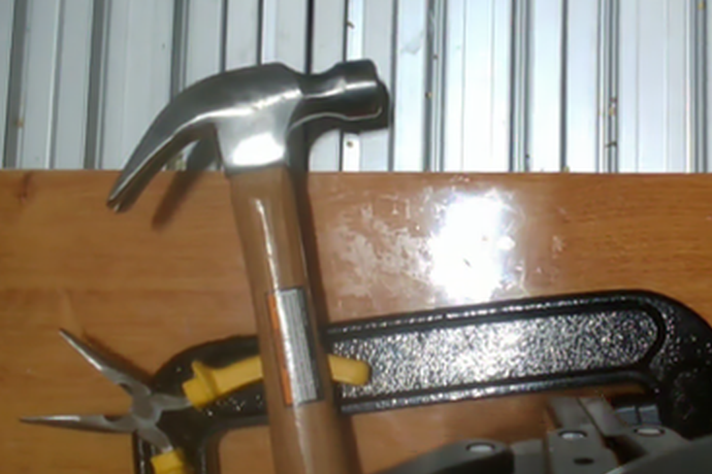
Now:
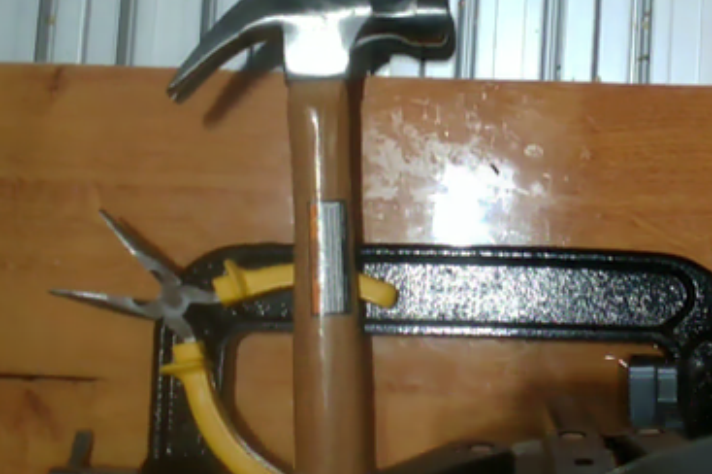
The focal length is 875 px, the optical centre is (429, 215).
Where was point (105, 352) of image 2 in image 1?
[80, 462]
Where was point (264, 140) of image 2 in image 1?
[235, 241]
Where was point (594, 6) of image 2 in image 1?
[561, 96]
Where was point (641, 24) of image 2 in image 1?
[608, 110]
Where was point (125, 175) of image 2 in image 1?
[95, 281]
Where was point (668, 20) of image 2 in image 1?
[635, 107]
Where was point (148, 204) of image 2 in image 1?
[119, 310]
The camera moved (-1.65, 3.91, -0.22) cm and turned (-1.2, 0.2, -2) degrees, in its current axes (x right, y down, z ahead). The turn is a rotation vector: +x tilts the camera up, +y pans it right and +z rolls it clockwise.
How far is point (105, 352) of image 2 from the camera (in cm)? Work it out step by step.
In image 1: (80, 462)
Lens distortion: small
Corrected for the turn = (80, 462) rotated by (1.2, -0.2, 2) degrees = (70, 430)
Disparity in y = 430 - 352 = 78 px
Pixels from centre = 430 - 215 = 215 px
Depth = (focal length × move down - pixels from centre × move ahead) / disparity = (875 × 3.91 - 215 × (-0.22)) / 78 = (3421.25 - (-47.3)) / 78 = 3468.55 / 78 = 44.5 cm
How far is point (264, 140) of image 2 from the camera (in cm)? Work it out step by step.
In image 1: (235, 241)
Lens distortion: small
Corrected for the turn = (235, 241) rotated by (1.2, -0.2, 2) degrees = (231, 216)
Disparity in y = 216 - 140 = 76 px
Pixels from centre = 216 - 215 = 1 px
Depth = (focal length × move down - pixels from centre × move ahead) / disparity = (875 × 3.91 - 1 × (-0.22)) / 76 = (3421.25 - (-0.22)) / 76 = 3421.47 / 76 = 45.0 cm
